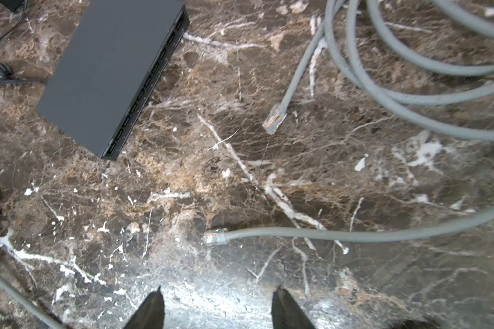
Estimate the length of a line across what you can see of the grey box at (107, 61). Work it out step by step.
Physical span: about 10.0 cm
Edge pixels: (69, 41), (153, 86)
Span in the image = sqrt((153 - 69)^2 + (86 - 41)^2) = 95 px
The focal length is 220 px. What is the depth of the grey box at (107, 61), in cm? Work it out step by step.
Depth = focal length * physical span / span in the image = 220 * 10.0 / 95 = 23.2 cm
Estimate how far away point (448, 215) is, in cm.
16.6
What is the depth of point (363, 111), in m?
0.185
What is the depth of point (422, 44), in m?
0.180
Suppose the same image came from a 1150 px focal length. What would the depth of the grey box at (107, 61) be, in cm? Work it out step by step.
Depth = focal length * physical span / span in the image = 1150 * 10.0 / 95 = 121.1 cm
